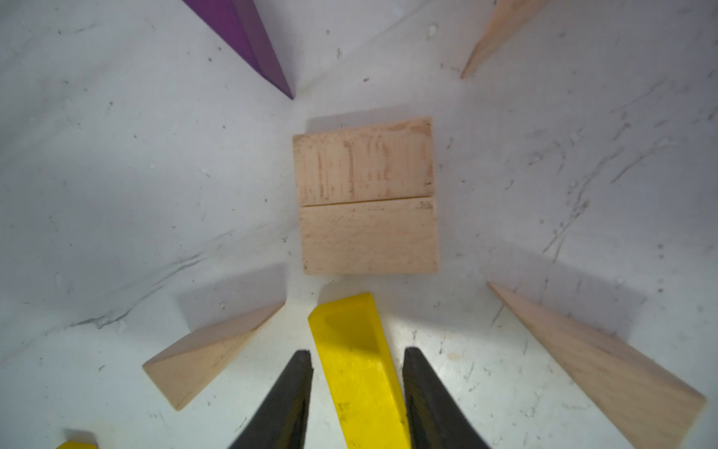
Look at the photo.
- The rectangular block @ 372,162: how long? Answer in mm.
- 59 mm
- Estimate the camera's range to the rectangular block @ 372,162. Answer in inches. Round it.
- 4 in
